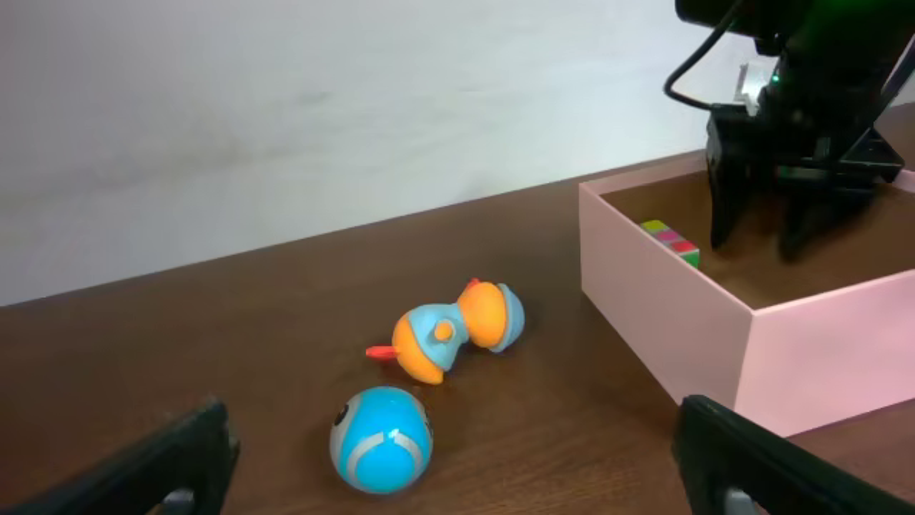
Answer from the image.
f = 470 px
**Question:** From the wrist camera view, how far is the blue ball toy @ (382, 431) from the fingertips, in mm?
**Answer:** Around 170 mm

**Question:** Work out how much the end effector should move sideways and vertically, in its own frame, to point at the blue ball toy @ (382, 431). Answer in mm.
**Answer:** 40 mm left, 121 mm down

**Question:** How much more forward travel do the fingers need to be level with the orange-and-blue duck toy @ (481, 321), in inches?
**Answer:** Around 8.7 in

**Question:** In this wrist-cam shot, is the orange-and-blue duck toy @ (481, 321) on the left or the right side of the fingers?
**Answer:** Right

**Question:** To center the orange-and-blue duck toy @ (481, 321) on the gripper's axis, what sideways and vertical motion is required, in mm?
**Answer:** 17 mm right, 122 mm down

